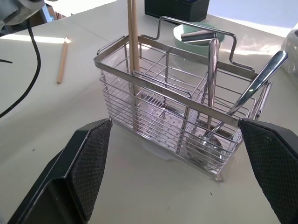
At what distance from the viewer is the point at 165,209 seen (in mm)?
247

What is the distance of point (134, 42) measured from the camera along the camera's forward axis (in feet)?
0.88

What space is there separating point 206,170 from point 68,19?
0.71 m

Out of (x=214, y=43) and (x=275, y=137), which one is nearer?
(x=275, y=137)

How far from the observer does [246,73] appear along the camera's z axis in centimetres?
21.9

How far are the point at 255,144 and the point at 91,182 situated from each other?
2.95 inches

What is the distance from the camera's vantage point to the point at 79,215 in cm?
6.4

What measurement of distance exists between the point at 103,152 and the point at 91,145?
0.01 meters

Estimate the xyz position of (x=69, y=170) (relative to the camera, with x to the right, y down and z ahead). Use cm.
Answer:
(-2.5, 1.9, 5.7)

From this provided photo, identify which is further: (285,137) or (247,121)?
(247,121)

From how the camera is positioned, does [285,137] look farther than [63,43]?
No

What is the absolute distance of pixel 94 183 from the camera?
0.245 ft

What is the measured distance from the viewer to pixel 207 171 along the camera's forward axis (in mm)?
279

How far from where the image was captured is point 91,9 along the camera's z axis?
0.75 meters

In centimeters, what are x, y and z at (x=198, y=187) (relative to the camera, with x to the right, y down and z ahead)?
(7.6, 11.2, 26.8)

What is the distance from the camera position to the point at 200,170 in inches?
11.12

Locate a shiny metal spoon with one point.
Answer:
(257,81)

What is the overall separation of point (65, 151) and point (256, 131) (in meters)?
0.08
